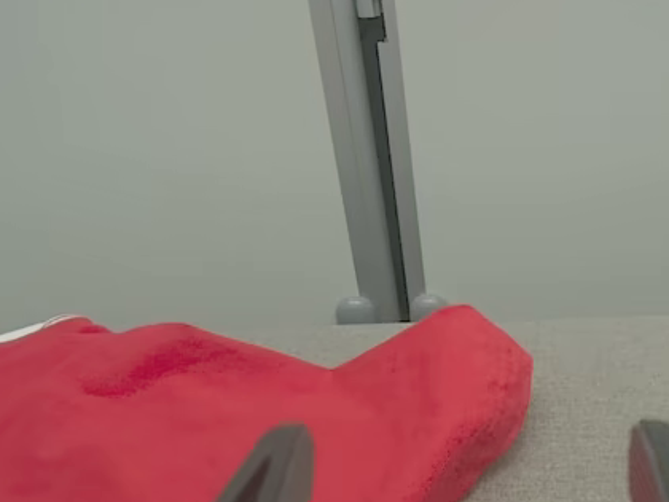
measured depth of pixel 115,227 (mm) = 825
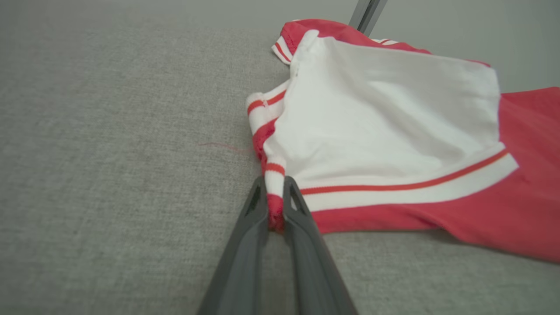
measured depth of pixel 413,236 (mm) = 110
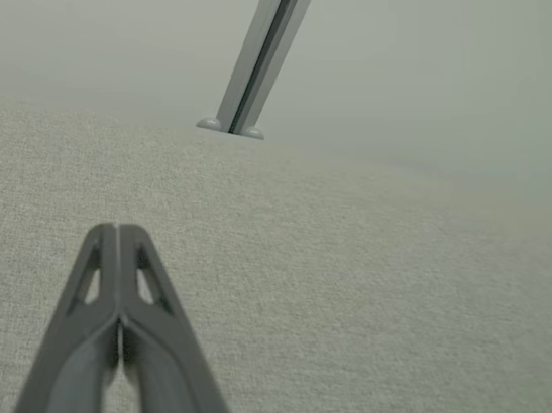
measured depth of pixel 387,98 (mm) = 877
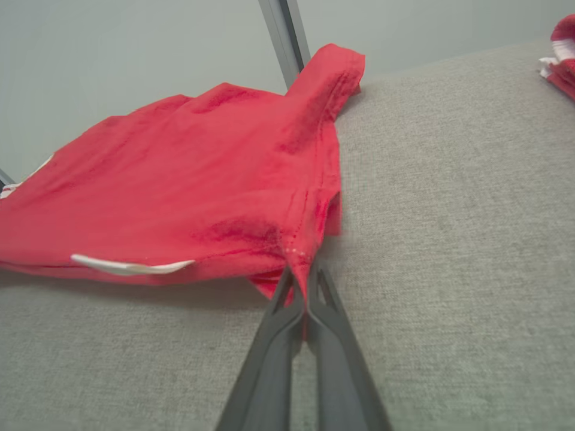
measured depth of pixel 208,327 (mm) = 138
